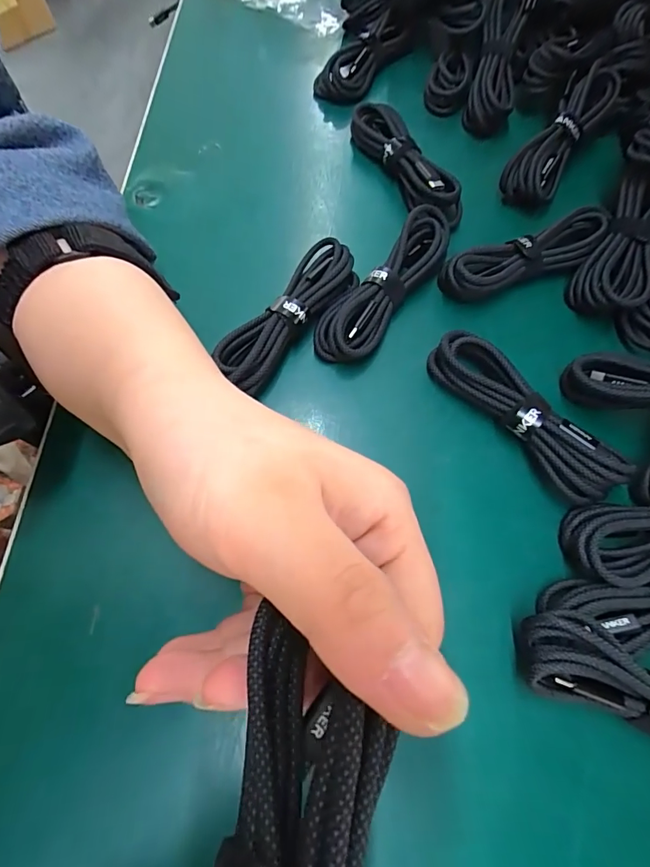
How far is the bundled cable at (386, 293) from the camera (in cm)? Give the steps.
Opposite edges: (446, 219), (323, 361)
Physical size ≈ 11.2 cm
Size in the image = √((446 − 323)² + (361 − 219)²) = 188 px
Focal length ≈ 430 px
Depth = focal length × physical size ÷ size in the image = 430 × 11.2 ÷ 188 = 25.6 cm
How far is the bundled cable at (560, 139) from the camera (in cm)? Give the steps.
Opposite edges: (613, 67), (511, 205)
Physical size ≈ 11.7 cm
Size in the image = √((613 − 511)² + (205 − 67)²) = 172 px
Depth = focal length × physical size ÷ size in the image = 430 × 11.7 ÷ 172 = 29.2 cm
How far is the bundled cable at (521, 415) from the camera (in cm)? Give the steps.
Opposite edges: (438, 343), (609, 492)
Physical size ≈ 11.9 cm
Size in the image = √((609 − 438)² + (492 − 343)²) = 227 px
Depth = focal length × physical size ÷ size in the image = 430 × 11.9 ÷ 227 = 22.5 cm
